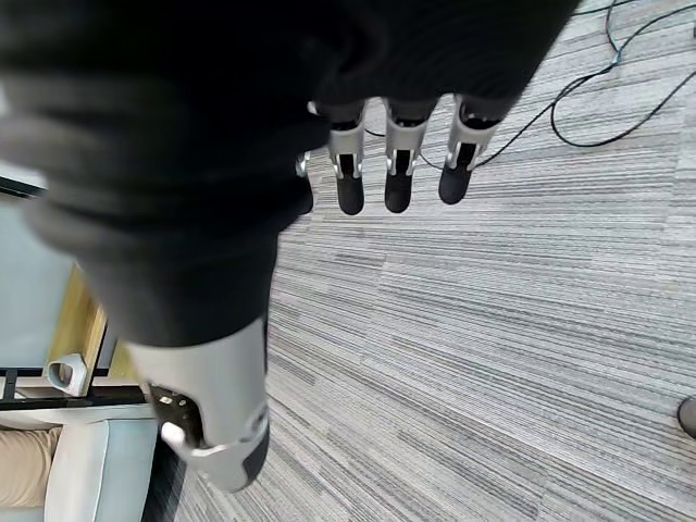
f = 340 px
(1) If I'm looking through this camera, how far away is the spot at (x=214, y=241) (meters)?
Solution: 0.053 meters
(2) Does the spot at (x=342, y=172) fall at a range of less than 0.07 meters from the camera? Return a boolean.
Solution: False
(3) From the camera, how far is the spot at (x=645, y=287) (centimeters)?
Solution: 48.9 centimeters
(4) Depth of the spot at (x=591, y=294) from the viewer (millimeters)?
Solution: 533 millimeters
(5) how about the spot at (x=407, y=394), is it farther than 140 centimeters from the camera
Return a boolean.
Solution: False
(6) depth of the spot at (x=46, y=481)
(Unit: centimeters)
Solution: 133.5 centimeters
